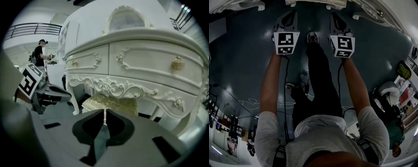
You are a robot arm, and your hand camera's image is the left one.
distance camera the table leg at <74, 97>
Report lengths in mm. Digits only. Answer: 510
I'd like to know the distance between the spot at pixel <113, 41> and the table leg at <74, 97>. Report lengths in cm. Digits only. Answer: 61.5
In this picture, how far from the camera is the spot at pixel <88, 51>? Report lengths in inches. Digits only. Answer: 7.7
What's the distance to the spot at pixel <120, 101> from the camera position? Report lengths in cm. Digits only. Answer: 31.1
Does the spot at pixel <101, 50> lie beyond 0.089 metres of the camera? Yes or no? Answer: yes
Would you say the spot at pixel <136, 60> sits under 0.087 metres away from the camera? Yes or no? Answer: no
